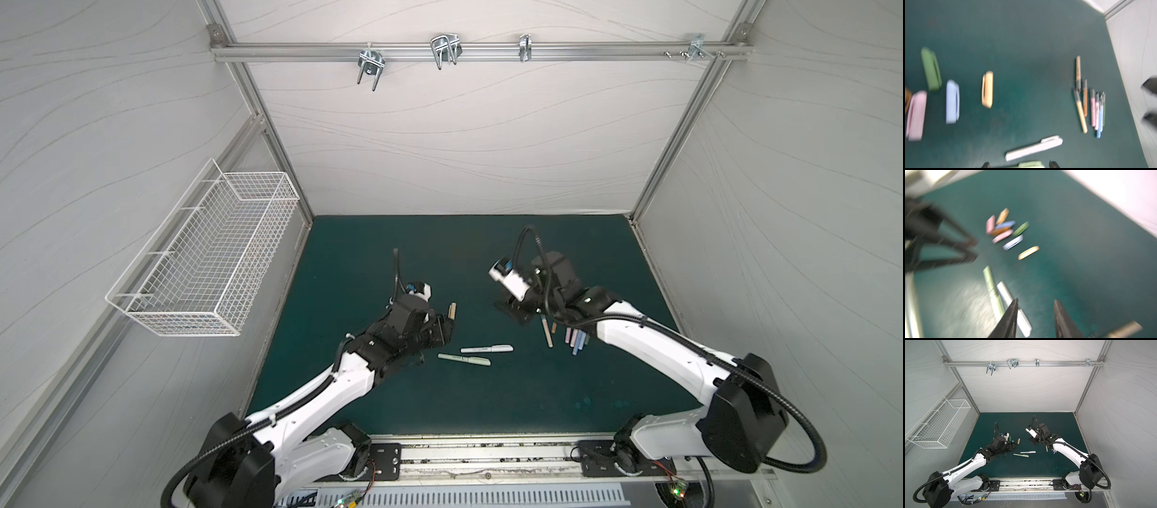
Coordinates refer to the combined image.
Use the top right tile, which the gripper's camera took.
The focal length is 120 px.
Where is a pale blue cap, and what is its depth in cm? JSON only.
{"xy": [952, 101], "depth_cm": 18.4}
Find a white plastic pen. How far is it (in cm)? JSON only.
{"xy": [1033, 148], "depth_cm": 24.1}
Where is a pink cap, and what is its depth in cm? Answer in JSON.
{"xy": [916, 115], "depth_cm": 15.9}
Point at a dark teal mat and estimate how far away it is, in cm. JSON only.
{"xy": [1017, 35], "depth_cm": 29.2}
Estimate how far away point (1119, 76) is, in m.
0.550
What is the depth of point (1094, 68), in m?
0.449
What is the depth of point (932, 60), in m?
0.181
